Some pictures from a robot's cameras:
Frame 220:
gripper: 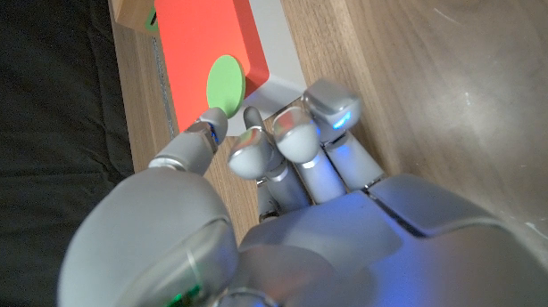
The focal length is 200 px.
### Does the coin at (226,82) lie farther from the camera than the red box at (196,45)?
no

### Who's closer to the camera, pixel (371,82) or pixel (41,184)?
pixel (371,82)

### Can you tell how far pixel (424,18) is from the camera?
~14.1 centimeters

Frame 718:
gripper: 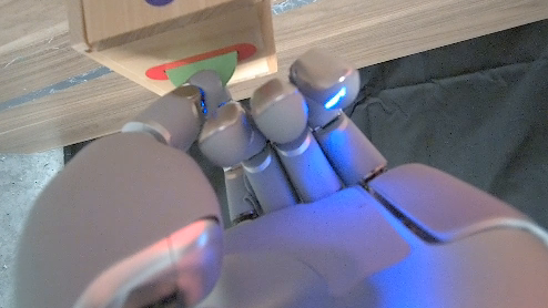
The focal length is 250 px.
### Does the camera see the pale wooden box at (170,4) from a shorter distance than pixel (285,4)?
yes

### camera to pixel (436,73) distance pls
~50.9 centimeters

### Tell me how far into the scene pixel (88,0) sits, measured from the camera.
~10.2 centimeters

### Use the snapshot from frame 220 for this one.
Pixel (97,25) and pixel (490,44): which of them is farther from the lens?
pixel (97,25)

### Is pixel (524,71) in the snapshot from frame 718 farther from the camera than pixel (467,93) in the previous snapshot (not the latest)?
yes

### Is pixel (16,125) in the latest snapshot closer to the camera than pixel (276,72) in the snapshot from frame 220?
no

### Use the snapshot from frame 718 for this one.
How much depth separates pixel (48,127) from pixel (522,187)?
~7.0 centimeters

